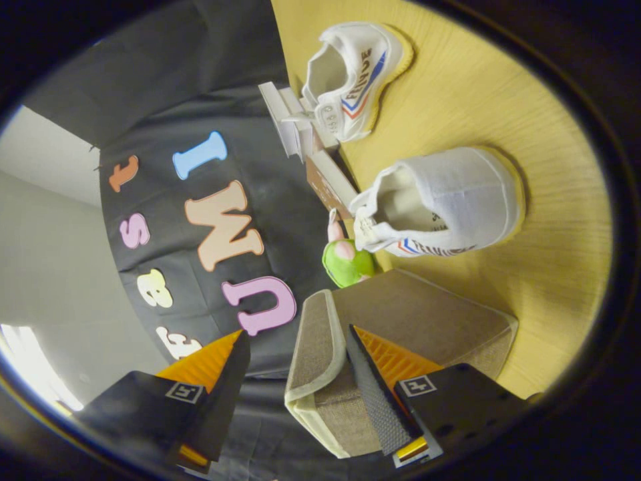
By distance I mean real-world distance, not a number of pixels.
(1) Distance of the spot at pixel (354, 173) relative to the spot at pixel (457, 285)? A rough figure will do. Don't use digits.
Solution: thirty centimetres
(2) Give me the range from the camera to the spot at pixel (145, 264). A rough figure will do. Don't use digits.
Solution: eighty-eight centimetres
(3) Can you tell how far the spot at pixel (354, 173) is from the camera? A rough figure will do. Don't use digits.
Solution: forty-one centimetres
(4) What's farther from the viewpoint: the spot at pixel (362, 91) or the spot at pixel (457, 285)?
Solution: the spot at pixel (457, 285)
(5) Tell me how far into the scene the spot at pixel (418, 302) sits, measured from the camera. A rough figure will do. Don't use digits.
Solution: twenty-two centimetres
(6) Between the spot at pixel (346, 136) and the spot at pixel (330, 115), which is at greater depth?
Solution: the spot at pixel (346, 136)
